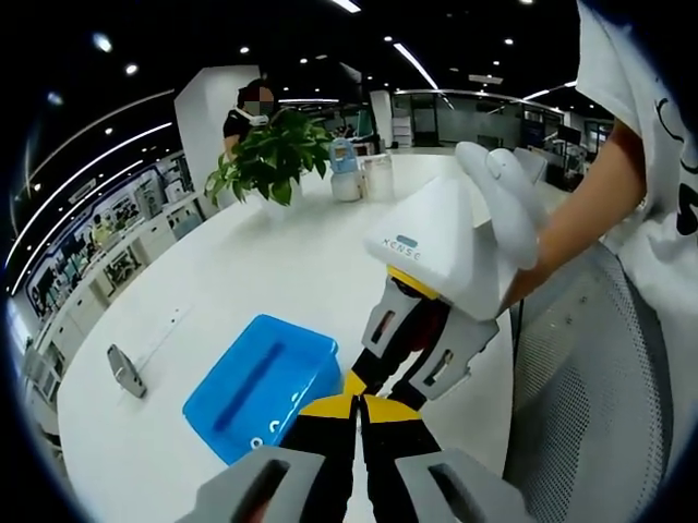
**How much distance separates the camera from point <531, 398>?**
It's roughly 7.1 inches from the lens.

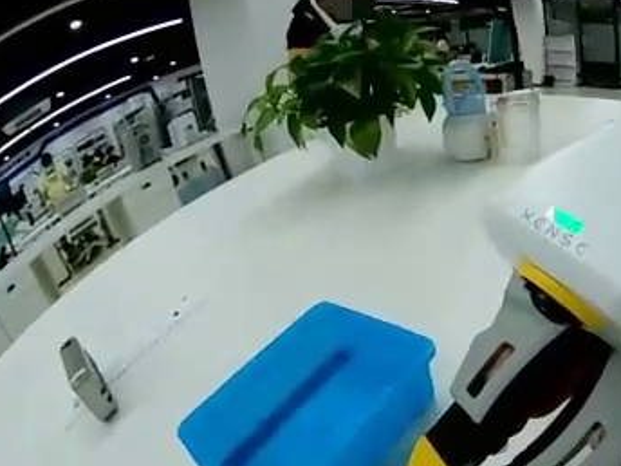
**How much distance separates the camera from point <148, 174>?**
It's roughly 97.8 inches from the lens.

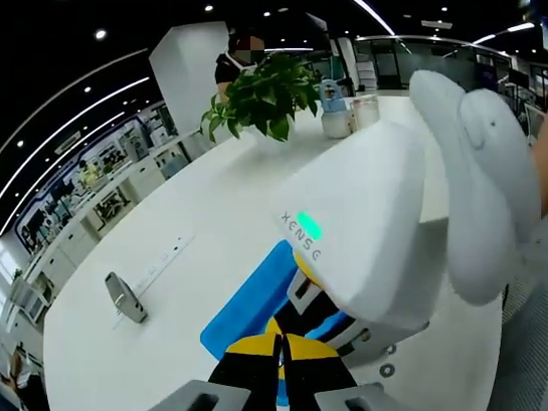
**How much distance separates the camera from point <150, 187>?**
It's roughly 86.0 inches from the lens.

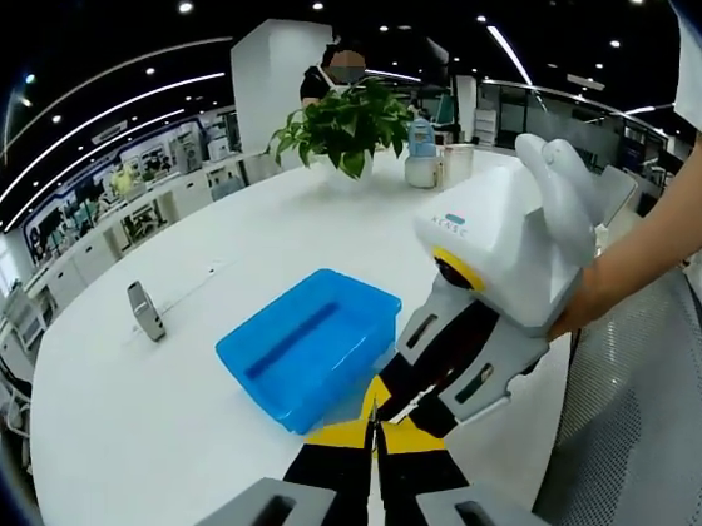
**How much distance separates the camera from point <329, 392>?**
It's roughly 8.2 inches from the lens.

